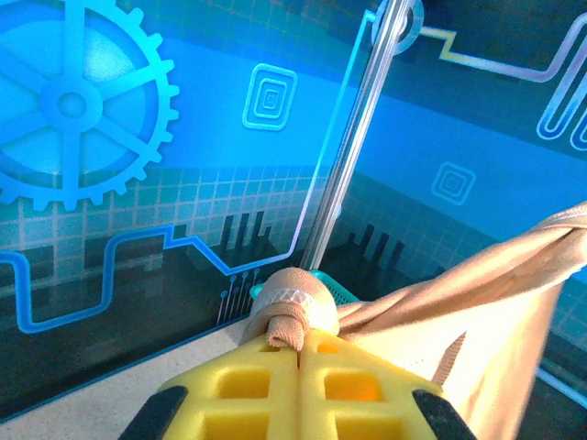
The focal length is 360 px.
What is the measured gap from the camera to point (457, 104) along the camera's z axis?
2.330 feet

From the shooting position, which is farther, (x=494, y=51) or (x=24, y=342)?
(x=494, y=51)

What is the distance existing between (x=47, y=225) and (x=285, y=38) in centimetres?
47.4

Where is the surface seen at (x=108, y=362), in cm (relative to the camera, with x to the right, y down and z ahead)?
(-34.8, 27.0, 66.6)

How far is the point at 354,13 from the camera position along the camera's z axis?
27.44 inches

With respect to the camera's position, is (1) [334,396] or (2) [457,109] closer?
(1) [334,396]

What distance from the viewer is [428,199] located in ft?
2.548

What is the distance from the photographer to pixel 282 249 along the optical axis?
0.914 metres

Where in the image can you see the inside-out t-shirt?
(477,302)

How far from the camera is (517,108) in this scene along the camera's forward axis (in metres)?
0.641

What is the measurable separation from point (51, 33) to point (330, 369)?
1.580ft

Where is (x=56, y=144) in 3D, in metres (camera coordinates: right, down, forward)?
(-0.297, -0.094, 0.442)

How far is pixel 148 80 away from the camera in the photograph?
1.594ft

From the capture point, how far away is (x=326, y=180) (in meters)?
0.904

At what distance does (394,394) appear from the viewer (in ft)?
0.199

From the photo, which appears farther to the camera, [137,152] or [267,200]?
[267,200]

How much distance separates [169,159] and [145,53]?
0.158 m

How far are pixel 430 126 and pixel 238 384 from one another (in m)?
0.779
